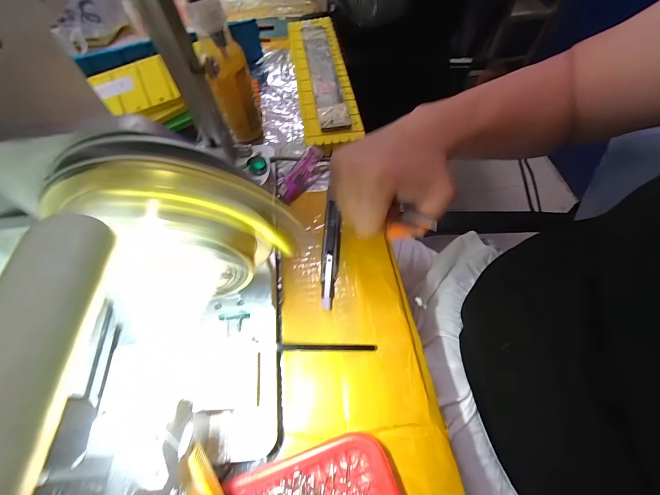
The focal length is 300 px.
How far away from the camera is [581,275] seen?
375 millimetres

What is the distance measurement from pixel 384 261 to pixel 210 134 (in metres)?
0.24

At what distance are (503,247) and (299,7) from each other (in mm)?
636

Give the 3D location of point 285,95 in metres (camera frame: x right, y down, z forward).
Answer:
(-0.074, -0.254, 0.502)

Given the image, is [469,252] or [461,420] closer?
[461,420]

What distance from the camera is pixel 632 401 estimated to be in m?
0.34

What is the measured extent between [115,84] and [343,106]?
0.32 metres

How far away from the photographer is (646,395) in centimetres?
33.0

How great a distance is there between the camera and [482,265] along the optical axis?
42.8 centimetres

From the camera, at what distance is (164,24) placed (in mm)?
246

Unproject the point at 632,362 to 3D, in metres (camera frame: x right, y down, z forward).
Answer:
(0.344, 0.131, 0.341)

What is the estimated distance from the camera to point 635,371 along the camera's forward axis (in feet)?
1.11

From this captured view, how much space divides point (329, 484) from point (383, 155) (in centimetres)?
26.9

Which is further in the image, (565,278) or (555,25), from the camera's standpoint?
(555,25)

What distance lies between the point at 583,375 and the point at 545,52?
1670 millimetres

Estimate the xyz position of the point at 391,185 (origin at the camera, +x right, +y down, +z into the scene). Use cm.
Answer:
(4.9, -5.0, 23.7)

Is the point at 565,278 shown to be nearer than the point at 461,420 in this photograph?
No

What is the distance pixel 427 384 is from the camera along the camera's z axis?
0.27m

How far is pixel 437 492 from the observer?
8.89 inches

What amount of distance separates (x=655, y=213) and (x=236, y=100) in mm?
514

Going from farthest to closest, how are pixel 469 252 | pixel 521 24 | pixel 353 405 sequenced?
1. pixel 521 24
2. pixel 469 252
3. pixel 353 405

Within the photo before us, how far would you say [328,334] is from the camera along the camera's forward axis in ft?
0.95

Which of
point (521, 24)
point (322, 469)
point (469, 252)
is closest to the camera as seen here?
point (322, 469)
